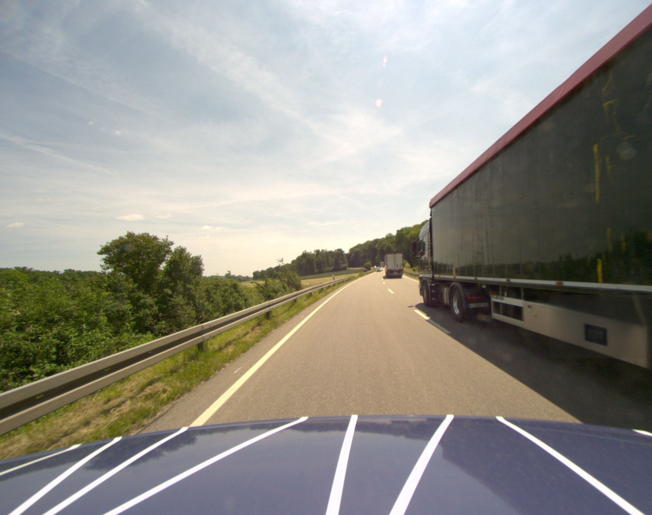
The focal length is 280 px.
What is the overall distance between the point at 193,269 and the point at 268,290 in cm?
1012

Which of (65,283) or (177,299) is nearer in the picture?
(65,283)

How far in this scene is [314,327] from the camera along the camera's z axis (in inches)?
334

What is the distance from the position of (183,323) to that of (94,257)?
4.00 m

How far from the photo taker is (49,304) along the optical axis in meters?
8.16

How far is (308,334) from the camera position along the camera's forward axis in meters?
7.55

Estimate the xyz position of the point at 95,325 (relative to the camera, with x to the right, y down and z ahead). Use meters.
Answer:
(-6.43, 1.96, 8.65)

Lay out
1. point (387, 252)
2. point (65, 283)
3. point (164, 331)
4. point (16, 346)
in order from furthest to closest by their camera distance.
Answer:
point (387, 252)
point (164, 331)
point (65, 283)
point (16, 346)

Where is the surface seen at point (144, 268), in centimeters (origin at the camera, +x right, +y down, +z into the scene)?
(-681, 47, 1158)

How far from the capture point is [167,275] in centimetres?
1286

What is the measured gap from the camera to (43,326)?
321 inches

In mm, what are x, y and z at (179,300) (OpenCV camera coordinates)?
(-6017, 1850, 12500)

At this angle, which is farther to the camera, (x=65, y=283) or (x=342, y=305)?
(x=342, y=305)

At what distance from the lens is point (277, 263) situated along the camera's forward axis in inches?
1128

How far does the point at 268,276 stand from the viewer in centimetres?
2501

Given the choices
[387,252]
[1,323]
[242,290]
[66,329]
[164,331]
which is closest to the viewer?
[1,323]

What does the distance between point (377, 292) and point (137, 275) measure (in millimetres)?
13943

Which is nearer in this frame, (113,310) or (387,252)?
(113,310)

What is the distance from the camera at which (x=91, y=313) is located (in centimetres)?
853

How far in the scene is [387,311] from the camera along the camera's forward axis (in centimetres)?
1087

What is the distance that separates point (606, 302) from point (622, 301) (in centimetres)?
19

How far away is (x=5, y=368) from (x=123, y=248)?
4776mm

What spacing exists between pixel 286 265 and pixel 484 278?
24026 mm
